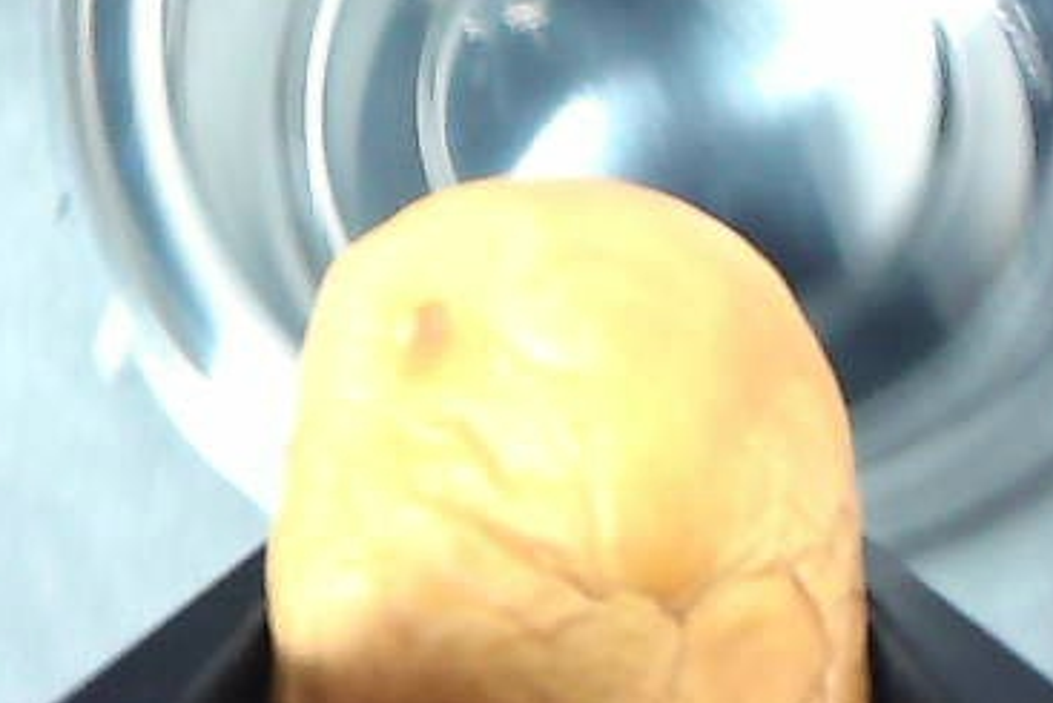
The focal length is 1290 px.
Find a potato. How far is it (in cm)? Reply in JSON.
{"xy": [569, 578], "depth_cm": 8.5}
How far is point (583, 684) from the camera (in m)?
0.084
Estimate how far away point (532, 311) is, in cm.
9.4
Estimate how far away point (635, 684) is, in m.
0.084
